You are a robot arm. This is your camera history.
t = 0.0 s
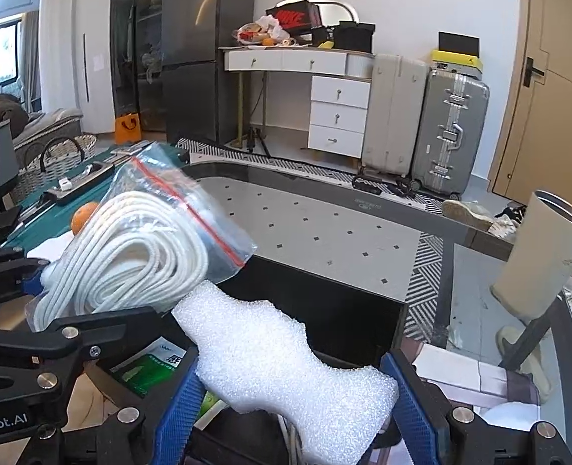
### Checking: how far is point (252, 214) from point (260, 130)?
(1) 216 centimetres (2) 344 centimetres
(1)

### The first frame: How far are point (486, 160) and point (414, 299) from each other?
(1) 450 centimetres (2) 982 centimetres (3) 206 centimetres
(3)

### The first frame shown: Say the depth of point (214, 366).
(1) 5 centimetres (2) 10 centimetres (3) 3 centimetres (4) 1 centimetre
(2)

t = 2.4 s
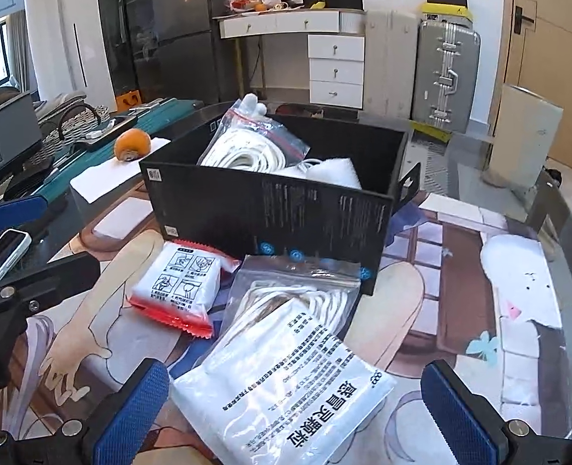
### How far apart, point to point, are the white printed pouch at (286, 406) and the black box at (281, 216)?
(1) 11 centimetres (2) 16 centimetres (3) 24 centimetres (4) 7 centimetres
(1)

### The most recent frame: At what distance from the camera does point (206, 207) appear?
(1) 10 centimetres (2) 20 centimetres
(2)

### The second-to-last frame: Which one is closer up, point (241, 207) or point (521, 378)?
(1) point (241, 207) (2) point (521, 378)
(2)

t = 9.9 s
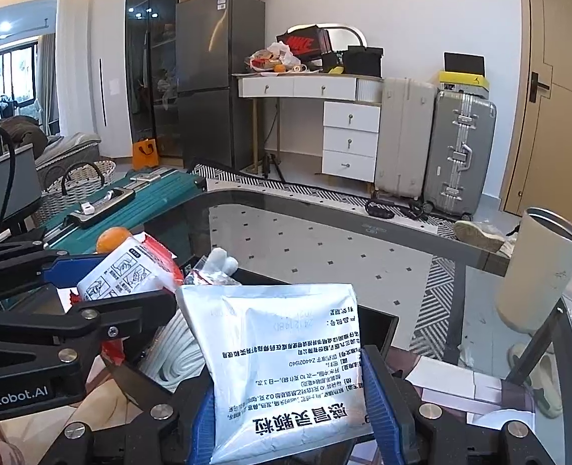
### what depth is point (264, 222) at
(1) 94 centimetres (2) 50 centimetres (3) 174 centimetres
(2)

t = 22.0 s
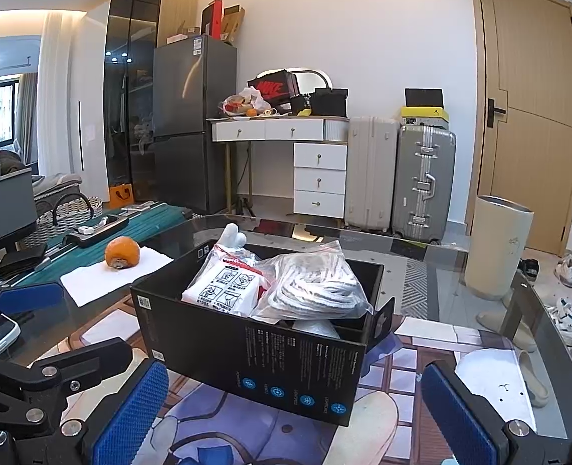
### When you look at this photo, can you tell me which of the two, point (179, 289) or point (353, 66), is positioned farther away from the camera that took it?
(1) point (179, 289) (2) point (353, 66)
(2)

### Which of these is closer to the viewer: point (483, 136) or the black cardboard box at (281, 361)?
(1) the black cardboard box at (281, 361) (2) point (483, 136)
(1)

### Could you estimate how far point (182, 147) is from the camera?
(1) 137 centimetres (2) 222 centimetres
(2)

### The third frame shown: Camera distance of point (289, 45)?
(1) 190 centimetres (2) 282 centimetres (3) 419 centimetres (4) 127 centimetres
(1)

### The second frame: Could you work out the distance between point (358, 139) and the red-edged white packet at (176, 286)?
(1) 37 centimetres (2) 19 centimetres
(2)

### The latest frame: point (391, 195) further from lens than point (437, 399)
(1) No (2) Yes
(2)

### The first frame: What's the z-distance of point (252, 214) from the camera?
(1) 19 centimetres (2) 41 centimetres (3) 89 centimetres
(2)

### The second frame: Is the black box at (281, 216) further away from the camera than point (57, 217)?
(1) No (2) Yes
(1)

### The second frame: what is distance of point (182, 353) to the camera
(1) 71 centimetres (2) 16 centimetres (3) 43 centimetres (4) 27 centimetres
(2)

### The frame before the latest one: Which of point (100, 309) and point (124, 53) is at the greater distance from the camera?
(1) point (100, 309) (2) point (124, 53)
(2)

